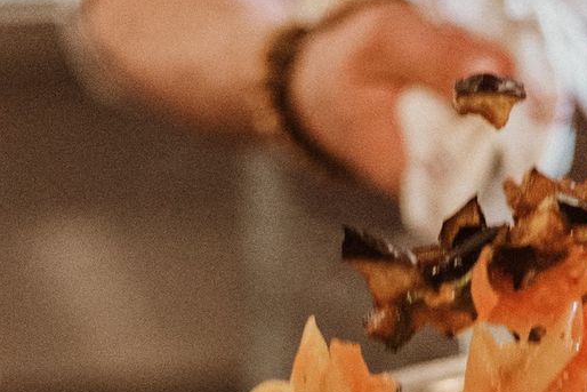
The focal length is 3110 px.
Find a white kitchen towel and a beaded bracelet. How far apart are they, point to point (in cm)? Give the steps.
White kitchen towel: pixel (512, 5), depth: about 113.2 cm
Beaded bracelet: pixel (281, 90), depth: about 122.4 cm
Gap in the image plane: about 9.3 cm
Depth gap = 122.4 - 113.2 = 9.2 cm
Total distance = sqrt(gap in the image plane^2 + depth gap^2) = sqrt(9.3^2 + 9.2^2) = 13.1 cm
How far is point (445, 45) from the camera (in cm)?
113.5
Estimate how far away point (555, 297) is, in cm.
82.9
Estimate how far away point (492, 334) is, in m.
0.844
